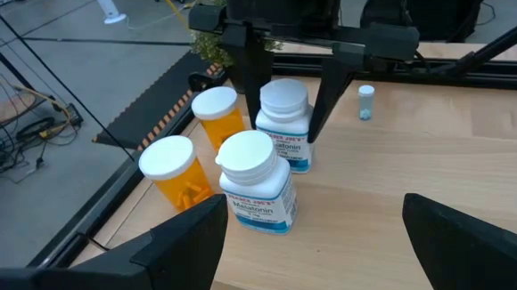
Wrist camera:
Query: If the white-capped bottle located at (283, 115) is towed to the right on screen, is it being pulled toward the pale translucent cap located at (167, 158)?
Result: no
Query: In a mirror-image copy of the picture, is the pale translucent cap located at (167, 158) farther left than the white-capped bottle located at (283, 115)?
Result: no
